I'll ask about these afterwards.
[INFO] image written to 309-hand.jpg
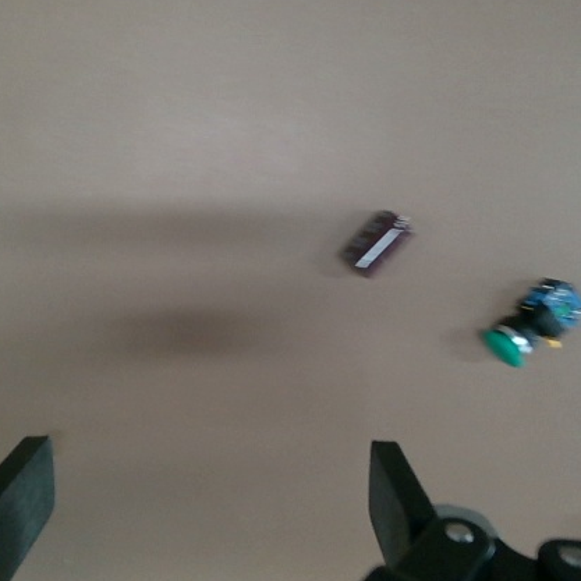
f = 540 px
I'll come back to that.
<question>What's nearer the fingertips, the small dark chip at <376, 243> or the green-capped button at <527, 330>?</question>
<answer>the small dark chip</answer>
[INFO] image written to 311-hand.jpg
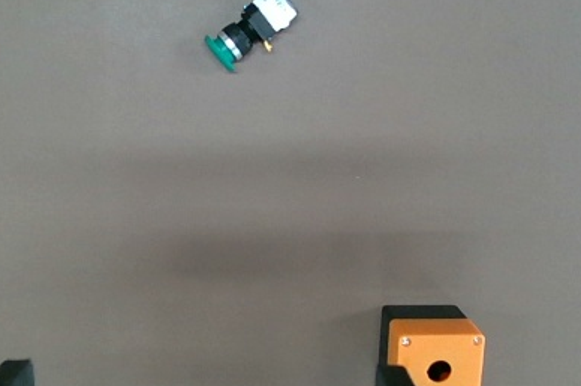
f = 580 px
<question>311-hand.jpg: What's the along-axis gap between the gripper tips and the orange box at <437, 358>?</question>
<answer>approx. 334 mm</answer>
